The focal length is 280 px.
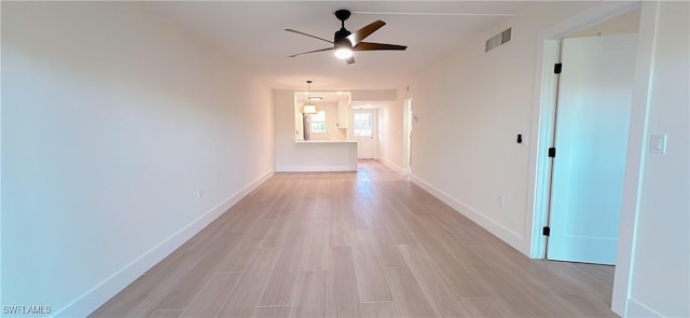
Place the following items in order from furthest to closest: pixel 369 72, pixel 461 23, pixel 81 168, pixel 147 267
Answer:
pixel 369 72, pixel 461 23, pixel 147 267, pixel 81 168

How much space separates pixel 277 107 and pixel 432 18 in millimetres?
5680

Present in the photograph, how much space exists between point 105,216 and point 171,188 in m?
0.83

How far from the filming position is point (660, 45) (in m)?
1.61

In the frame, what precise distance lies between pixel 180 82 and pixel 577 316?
12.8ft

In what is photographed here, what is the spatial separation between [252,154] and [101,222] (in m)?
3.89

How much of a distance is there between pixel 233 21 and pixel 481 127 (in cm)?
308

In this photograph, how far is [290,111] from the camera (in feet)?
25.9

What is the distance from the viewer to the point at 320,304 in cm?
196

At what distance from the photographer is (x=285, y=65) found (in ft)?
15.9

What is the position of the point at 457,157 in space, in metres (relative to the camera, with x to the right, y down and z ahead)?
(1.66, -0.02, 4.18)

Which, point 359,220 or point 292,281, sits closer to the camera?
point 292,281

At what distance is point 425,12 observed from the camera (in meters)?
2.76

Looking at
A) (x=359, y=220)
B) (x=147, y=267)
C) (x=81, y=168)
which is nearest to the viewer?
(x=81, y=168)

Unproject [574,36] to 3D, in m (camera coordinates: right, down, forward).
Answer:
(2.01, -1.08, 2.49)

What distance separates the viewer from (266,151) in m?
7.09

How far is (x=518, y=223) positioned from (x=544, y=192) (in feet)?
1.46

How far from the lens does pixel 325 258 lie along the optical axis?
8.76 feet

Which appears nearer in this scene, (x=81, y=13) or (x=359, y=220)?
(x=81, y=13)

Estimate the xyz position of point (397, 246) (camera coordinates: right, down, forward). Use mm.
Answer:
(542, 905, 2936)

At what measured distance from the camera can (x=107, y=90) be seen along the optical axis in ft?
6.72

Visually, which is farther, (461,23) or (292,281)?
(461,23)

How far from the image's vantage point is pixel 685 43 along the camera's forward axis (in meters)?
1.51
